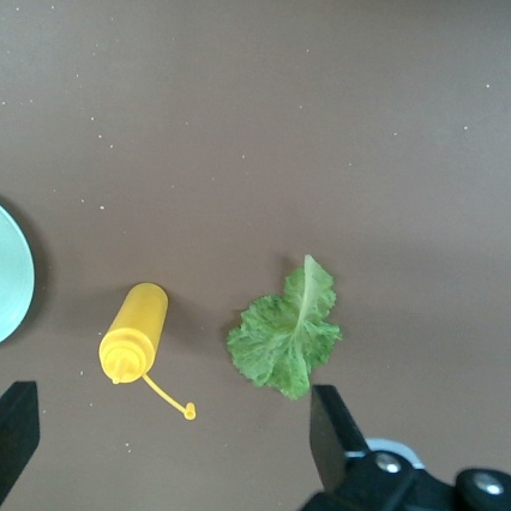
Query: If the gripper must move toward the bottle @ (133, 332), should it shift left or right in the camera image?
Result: Left.
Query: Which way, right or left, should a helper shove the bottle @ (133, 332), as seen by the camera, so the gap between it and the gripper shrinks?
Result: Right.
